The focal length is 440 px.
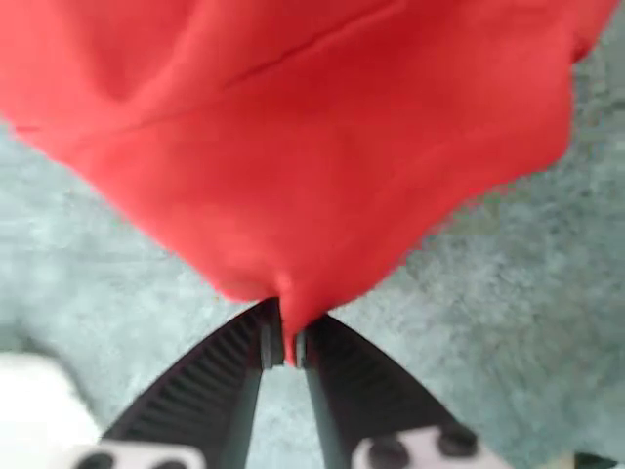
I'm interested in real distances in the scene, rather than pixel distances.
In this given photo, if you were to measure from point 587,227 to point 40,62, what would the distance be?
0.151 meters

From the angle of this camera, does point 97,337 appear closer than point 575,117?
No

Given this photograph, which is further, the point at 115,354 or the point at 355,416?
the point at 115,354

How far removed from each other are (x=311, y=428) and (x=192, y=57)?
4.76 inches

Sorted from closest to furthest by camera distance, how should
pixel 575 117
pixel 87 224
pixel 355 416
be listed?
pixel 355 416 < pixel 575 117 < pixel 87 224

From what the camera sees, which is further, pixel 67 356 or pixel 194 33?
pixel 67 356

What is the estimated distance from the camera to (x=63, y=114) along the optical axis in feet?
0.380

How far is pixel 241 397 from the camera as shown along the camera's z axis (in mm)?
93

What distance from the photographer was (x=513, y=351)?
0.450ft

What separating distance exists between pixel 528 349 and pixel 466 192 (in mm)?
57

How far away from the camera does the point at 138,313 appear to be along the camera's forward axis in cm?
14.2

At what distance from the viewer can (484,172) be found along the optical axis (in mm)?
114

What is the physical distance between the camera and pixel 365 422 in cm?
8.5

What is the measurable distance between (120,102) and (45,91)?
0.020m

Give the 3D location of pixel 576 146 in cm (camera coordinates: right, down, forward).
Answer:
(6.9, -2.3, 11.5)

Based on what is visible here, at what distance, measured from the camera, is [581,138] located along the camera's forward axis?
114mm

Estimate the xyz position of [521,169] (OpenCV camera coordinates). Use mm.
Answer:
(55, -17, 115)

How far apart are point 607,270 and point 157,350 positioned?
0.140 metres

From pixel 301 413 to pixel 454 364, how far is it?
53 millimetres

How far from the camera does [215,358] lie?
0.103 m

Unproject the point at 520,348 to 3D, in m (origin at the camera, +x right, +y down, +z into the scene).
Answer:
(0.065, 0.035, 0.137)

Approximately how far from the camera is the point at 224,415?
0.282 feet

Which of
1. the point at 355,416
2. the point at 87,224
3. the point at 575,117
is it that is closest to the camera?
the point at 355,416
